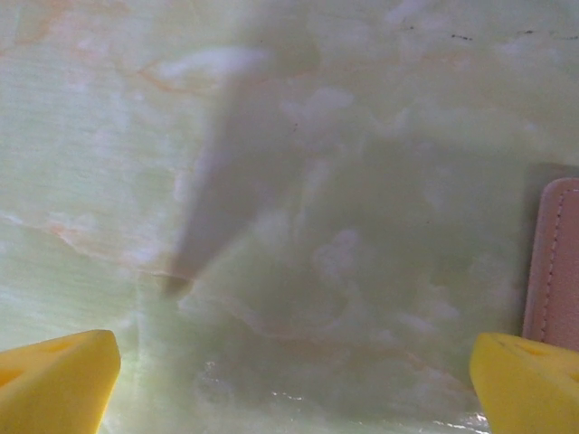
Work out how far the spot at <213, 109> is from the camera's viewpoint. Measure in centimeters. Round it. 10 cm from the camera.
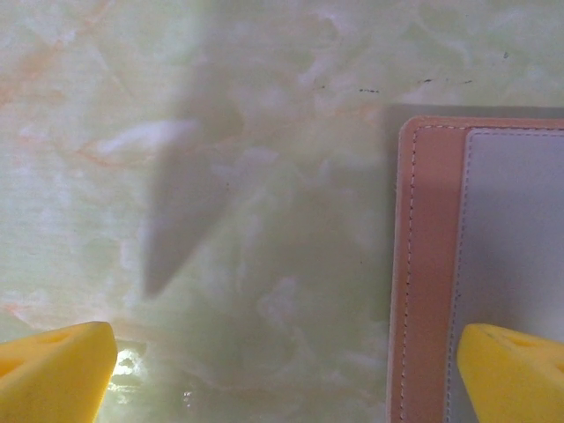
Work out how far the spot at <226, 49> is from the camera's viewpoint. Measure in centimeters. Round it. 10 cm from the camera.
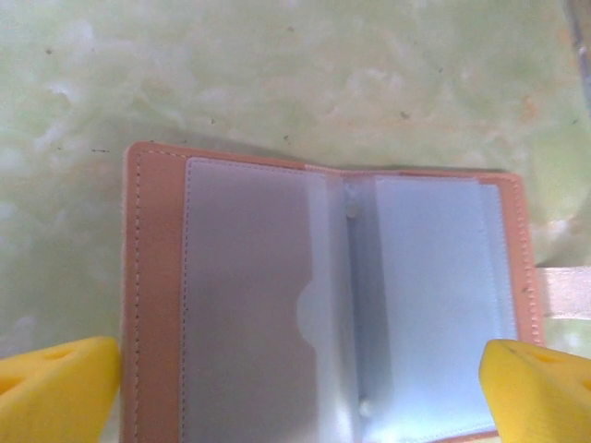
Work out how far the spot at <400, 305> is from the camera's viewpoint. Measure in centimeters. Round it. 14 cm from the camera.
